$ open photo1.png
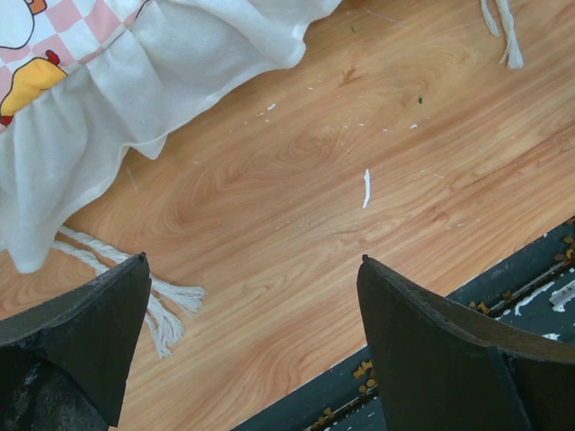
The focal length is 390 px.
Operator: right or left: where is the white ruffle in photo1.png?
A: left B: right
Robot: A
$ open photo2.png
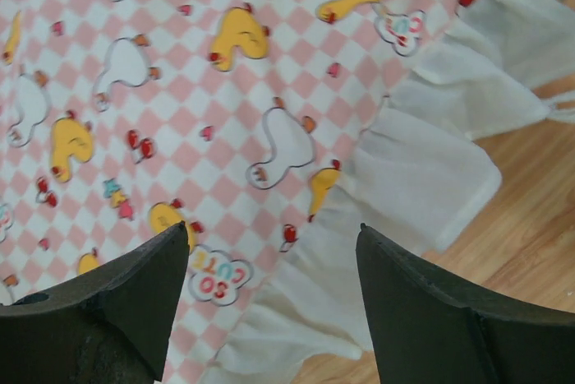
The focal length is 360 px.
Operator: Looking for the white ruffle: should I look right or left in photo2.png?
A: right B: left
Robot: A
